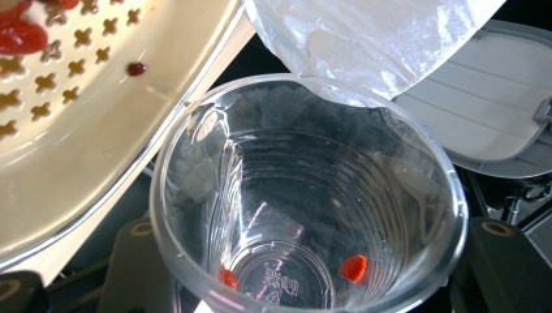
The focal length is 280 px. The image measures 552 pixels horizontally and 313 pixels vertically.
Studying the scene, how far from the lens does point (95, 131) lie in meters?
0.117

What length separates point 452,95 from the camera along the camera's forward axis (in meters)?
0.382

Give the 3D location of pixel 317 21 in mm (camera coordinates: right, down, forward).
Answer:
(34, -109, 229)

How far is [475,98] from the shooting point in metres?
0.372

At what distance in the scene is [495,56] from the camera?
0.373 metres

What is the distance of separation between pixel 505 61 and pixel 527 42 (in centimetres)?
3.3

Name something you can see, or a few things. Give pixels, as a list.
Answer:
- cup (306, 196)

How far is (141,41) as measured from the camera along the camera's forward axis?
0.115 metres

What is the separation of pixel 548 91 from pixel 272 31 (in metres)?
0.348

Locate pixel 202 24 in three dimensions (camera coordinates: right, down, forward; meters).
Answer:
(-0.031, -0.056, 0.119)

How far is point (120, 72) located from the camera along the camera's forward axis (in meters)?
0.116

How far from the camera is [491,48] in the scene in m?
0.376

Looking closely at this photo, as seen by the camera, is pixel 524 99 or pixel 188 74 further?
pixel 524 99

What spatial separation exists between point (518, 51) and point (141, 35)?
0.455 m

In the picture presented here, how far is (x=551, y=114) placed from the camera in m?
0.332

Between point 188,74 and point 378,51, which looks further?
point 378,51

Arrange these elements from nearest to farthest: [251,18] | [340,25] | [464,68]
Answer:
1. [340,25]
2. [251,18]
3. [464,68]
